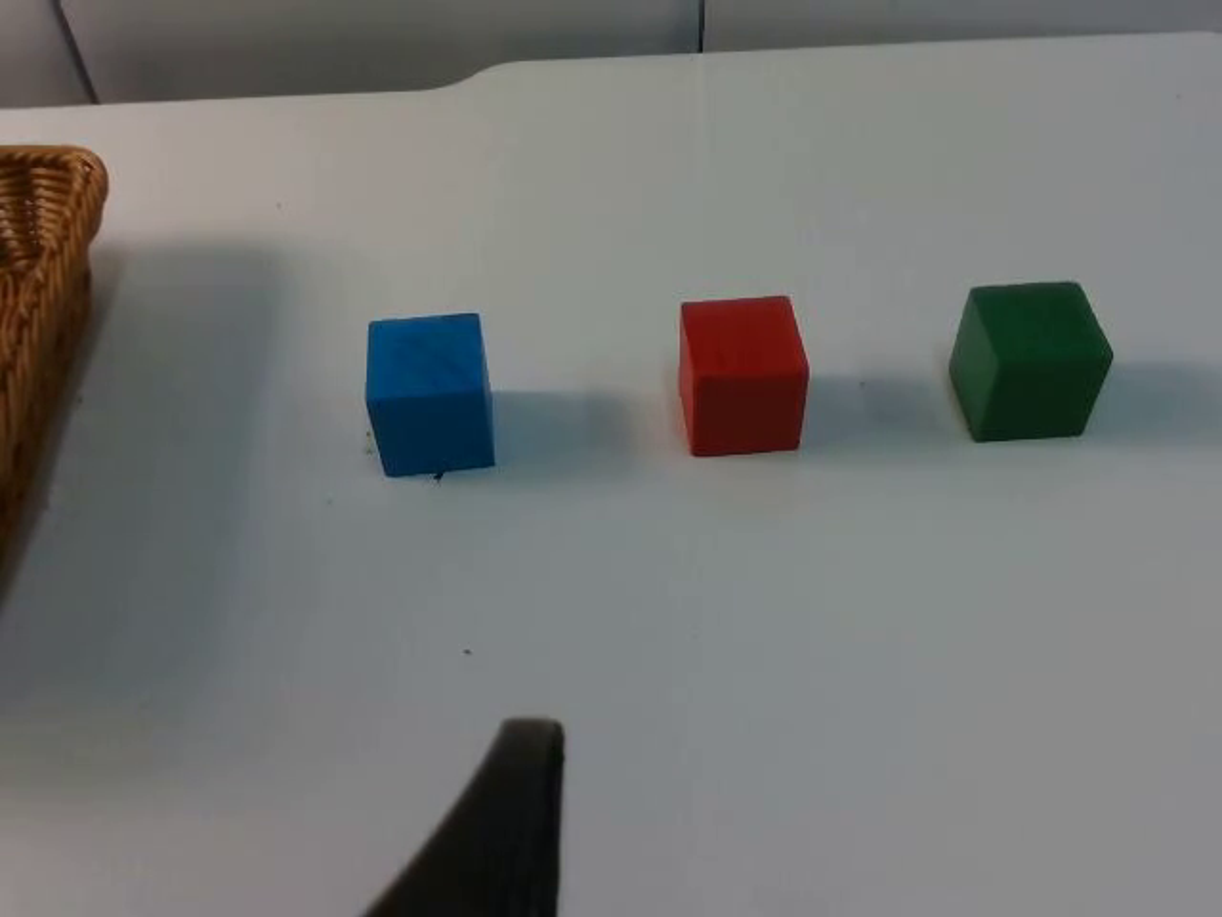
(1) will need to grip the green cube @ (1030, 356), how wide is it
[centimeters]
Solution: approx. 7 centimeters
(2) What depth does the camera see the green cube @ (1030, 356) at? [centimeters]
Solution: approx. 47 centimeters
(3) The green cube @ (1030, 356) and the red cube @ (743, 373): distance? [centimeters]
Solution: approx. 12 centimeters
